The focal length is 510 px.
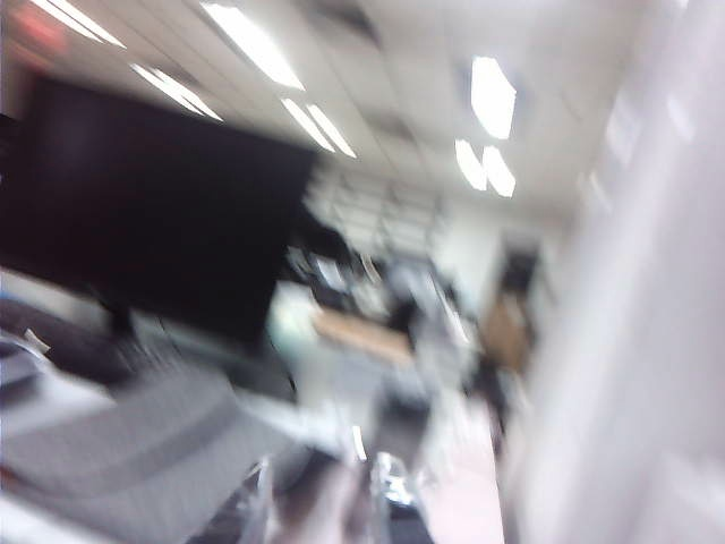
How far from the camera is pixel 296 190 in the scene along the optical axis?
2.454ft

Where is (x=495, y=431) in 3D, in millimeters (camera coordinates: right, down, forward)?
(279, 357, 1166)

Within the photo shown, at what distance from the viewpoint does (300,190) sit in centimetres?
74.7

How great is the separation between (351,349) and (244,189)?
0.336m

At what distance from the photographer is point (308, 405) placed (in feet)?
2.996

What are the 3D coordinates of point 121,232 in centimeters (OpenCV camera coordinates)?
(-37.7, -6.1, 77.8)

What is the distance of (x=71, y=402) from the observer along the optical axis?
0.599m

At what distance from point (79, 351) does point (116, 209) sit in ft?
0.713

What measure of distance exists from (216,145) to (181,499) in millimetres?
502

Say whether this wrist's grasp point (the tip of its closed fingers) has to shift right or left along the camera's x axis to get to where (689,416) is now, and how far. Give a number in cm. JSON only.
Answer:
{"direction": "right", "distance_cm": 34.4}

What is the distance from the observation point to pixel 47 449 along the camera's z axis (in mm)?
457

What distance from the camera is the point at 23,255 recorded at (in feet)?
2.622

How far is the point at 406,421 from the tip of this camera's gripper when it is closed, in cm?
50.4

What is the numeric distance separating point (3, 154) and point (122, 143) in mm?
201

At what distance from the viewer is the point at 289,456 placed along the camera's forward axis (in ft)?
1.917

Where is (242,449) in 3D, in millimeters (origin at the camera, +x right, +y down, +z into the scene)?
(-142, 194, 568)

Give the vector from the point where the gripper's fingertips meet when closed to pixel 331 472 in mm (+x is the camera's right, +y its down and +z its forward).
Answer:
(-39, 199, 519)

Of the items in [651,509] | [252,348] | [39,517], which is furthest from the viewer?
[252,348]

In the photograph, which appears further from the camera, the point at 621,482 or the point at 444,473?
the point at 444,473

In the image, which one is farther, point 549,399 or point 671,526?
point 549,399

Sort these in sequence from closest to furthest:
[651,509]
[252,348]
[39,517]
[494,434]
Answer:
1. [39,517]
2. [651,509]
3. [252,348]
4. [494,434]

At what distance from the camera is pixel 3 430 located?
0.477m

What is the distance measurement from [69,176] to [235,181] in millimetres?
261

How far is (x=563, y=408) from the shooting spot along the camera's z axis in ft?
2.484

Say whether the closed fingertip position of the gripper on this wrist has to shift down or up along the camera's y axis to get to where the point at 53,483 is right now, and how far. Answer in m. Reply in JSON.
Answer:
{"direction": "down", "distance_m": 0.132}

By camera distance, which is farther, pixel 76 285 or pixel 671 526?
pixel 76 285

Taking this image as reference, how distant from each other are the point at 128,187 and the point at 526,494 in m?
0.789
